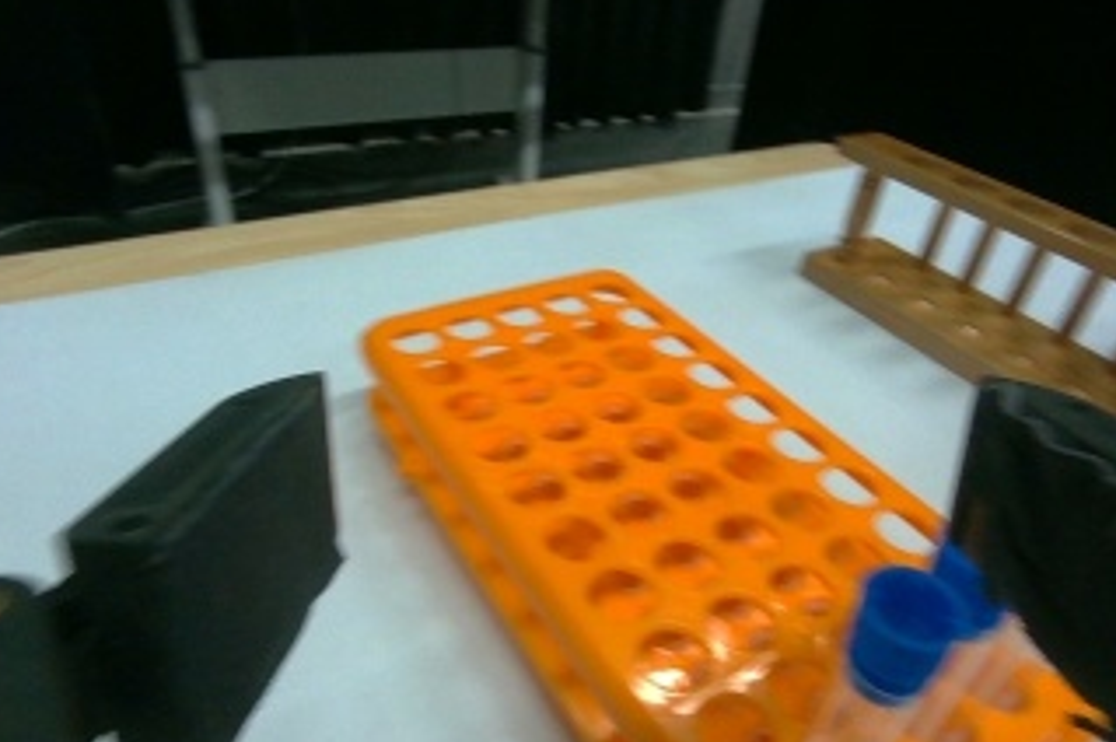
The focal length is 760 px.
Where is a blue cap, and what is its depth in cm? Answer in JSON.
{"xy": [904, 628], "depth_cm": 12.3}
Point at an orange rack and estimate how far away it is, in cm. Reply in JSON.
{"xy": [669, 519], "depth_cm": 22.4}
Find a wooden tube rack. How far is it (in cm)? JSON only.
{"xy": [974, 327], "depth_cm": 40.6}
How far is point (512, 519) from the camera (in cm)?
21.8
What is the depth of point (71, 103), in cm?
141.9
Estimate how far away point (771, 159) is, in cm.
69.1
